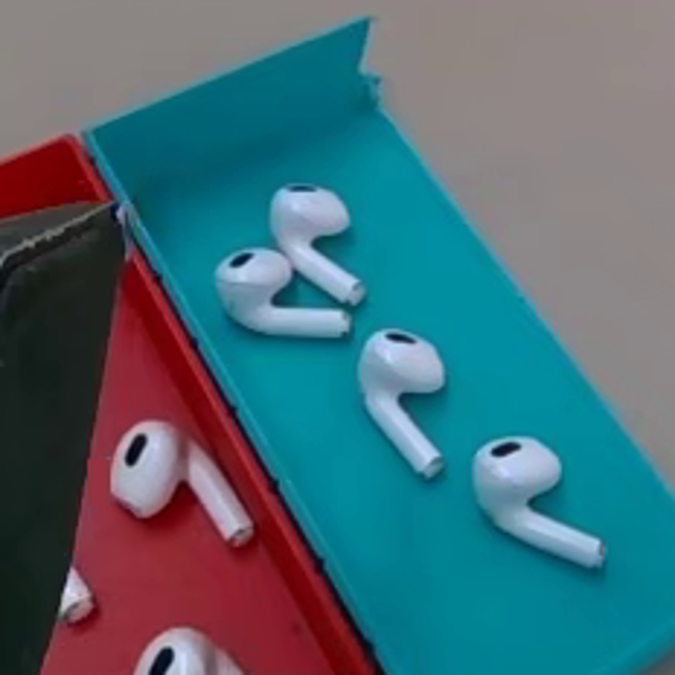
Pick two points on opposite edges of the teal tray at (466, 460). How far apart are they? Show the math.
True span ≈ 15.2 cm
Endpoints: (176, 97), (637, 674)
Span in the image = √((637 − 176)² + (674 − 97)²) = 739 px
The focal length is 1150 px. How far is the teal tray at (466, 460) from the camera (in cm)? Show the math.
Distance = focal length × true span / span in the image = 1150 × 15.2 / 739 = 23.7 cm
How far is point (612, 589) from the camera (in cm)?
22.2
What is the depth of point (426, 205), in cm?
27.4
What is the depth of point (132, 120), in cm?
25.3
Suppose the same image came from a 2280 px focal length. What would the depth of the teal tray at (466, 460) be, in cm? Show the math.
Distance = focal length × true span / span in the image = 2280 × 15.2 / 739 = 46.9 cm
